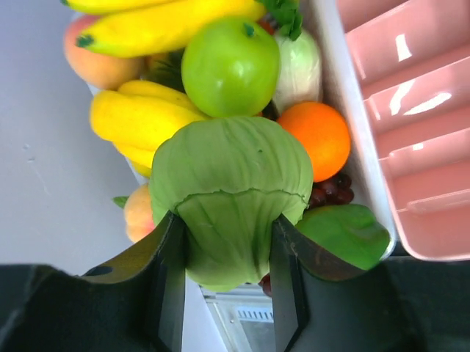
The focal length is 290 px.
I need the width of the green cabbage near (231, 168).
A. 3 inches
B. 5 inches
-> A
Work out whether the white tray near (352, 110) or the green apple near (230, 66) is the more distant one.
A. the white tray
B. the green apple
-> A
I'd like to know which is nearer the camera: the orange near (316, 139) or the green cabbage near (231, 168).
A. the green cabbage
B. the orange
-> A
